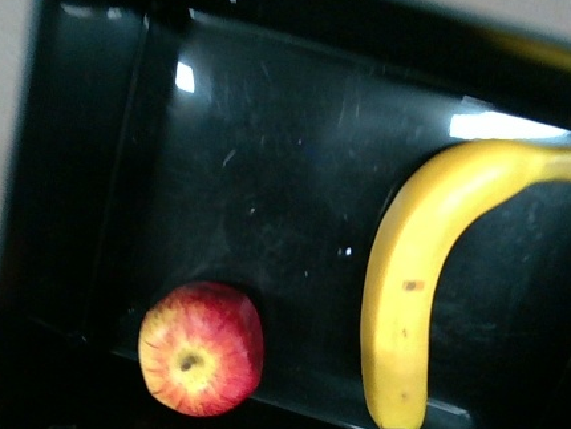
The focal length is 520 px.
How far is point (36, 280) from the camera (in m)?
0.266
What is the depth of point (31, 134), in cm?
22.4
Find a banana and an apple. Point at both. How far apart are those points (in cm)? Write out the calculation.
Banana: pixel (474, 175), depth ≈ 25.5 cm
Apple: pixel (199, 335), depth ≈ 26.4 cm
Gap across the image ≈ 16.0 cm
Depth gap = 26.4 - 25.5 = 0.9 cm
Distance = √(gap across the image² + depth gap²) = √(16.0² + 0.9²) = 16.0 cm
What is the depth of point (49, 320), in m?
0.295
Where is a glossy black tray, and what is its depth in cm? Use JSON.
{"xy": [229, 113], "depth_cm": 30.0}
